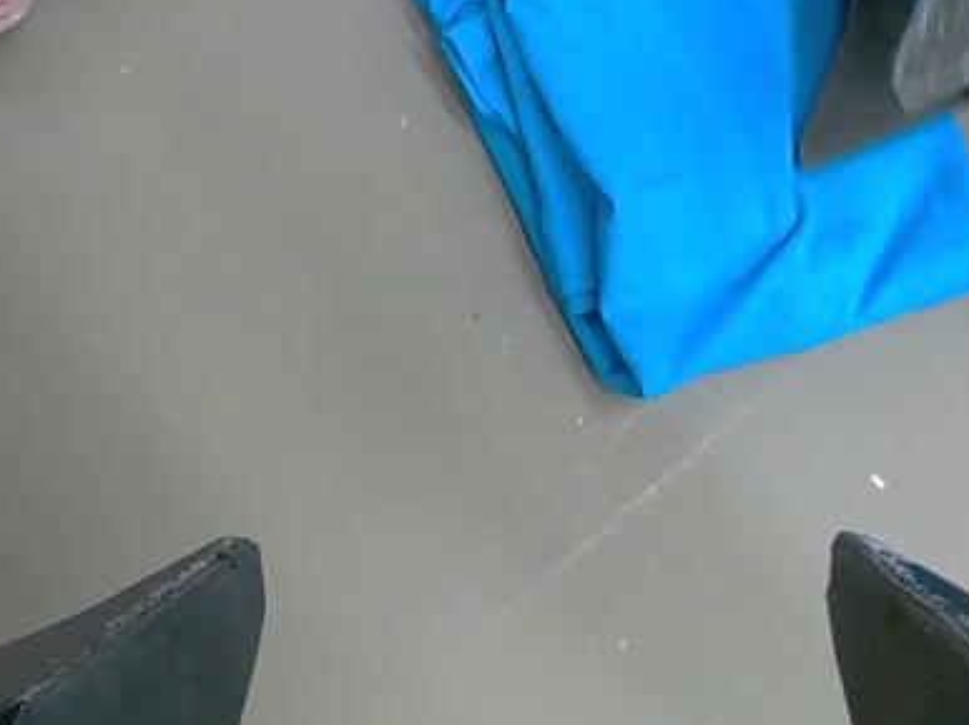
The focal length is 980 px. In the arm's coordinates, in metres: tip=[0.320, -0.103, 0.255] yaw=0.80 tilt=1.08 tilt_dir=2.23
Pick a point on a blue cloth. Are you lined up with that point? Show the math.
Blue cloth: pixel (636, 46)
Going straight down, the gripper lands at: (389, 597)
Offset right in the image ≈ 0.090 m
Offset up in the image ≈ 0.224 m
Image right, in the arm's axes = (cos(yaw), sin(yaw)) = (cos(0.80), sin(0.80)) = (0.697, 0.717)
Image up, in the arm's axes = (-sin(yaw), cos(yaw)) = (-0.717, 0.697)
Move = offset right · image right + offset up · image up = 0.090 · (0.697, 0.717) + 0.224 · (-0.717, 0.697) = (-0.098, 0.221) m
Target = tip + move = (0.320, -0.103) + (-0.098, 0.221) = (0.222, 0.118) m
Distance to move = √((-0.098)² + 0.221²) = 0.242 m
Lined up (within 0.02 m)? 0.242 ≥ 0.02, so no
